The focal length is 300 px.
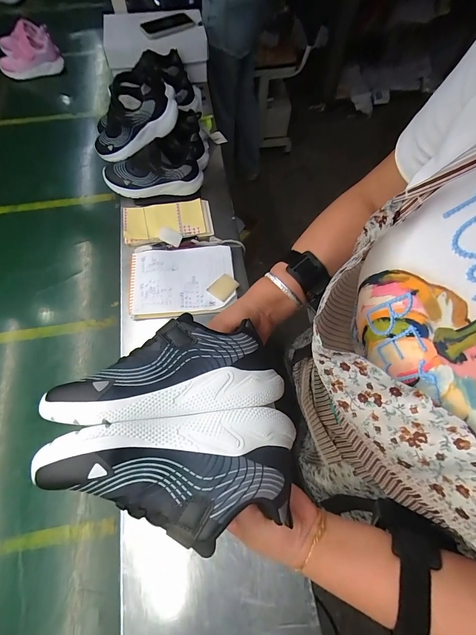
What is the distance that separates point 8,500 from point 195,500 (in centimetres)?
44.7

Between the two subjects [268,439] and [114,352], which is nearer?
[268,439]

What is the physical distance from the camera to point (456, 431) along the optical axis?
17.2cm

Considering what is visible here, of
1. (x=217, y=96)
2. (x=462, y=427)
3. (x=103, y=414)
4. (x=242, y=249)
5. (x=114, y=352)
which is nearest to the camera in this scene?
(x=462, y=427)

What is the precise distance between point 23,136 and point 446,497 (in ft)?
3.613

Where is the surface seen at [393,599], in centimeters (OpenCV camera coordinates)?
(12.4, 22.5, 25.2)

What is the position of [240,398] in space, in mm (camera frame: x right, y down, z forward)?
(1, 74, 279)

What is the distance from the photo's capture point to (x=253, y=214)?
1320 millimetres

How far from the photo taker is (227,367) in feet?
0.942

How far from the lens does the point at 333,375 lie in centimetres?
22.0

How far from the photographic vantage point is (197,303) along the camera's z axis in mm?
598

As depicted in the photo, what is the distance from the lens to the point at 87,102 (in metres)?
0.932

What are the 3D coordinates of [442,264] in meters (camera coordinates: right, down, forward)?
(0.127, -0.033, 0.198)

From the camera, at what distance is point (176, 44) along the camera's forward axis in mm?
804

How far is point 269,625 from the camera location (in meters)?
0.414

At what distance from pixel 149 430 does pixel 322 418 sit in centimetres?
21.6

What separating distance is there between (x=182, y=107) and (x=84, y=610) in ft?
3.394

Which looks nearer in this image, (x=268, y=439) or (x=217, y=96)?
(x=268, y=439)

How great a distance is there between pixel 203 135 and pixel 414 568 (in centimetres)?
88.4

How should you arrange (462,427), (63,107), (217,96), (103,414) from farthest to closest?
1. (217,96)
2. (63,107)
3. (103,414)
4. (462,427)

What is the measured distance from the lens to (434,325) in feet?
0.633

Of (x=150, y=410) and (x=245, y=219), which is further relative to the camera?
(x=245, y=219)

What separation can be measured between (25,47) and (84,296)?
2.801 ft
